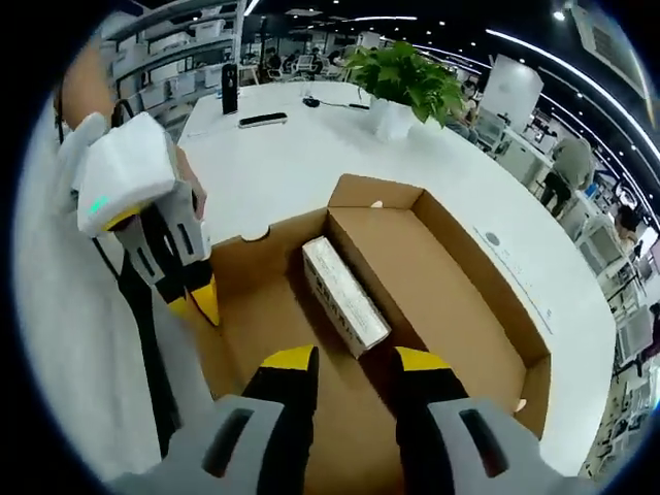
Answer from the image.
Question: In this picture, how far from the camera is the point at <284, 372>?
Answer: about 80 millimetres

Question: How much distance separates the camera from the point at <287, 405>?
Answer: about 59 millimetres

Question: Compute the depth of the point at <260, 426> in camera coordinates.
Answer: about 45 millimetres

